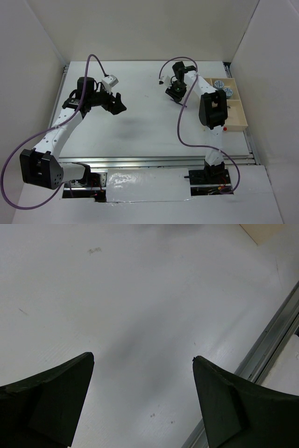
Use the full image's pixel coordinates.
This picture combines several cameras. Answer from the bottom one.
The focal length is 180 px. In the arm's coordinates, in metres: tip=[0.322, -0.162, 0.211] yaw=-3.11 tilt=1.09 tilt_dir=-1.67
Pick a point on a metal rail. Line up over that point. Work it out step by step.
Metal rail: at (276, 338)
Going straight down, the gripper lands at: (122, 366)
Error right in the picture ≈ 0.366 m
Error up in the picture ≈ 0.069 m
Picture right, in the arm's axes = (cos(yaw), sin(yaw)) = (cos(-3.11), sin(-3.11)) = (-1.000, -0.032)
Picture up, in the arm's axes = (-sin(yaw), cos(yaw)) = (0.032, -1.000)
Move = error right * picture right + error up * picture up = 0.366 * (-1.000, -0.032) + 0.069 * (0.032, -1.000) = (-0.364, -0.081) m
New position = tip + move = (0.322, -0.162) + (-0.364, -0.081) = (-0.042, -0.243) m
Distance to move = sqrt((-0.364)^2 + (-0.081)^2) = 0.373 m
Lined up before moving (within 0.02 m)? 0.373 >= 0.02, so no
